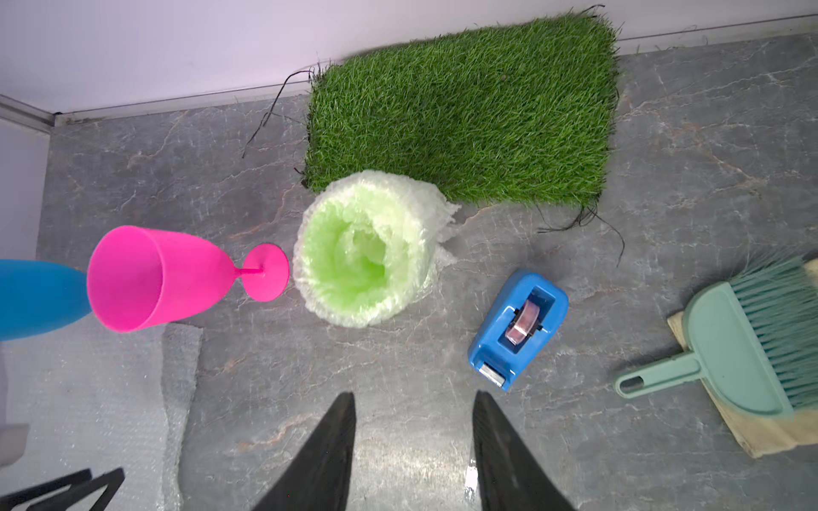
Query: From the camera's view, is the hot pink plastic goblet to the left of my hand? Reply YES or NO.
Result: YES.
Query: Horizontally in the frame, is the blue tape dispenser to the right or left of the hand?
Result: Right.
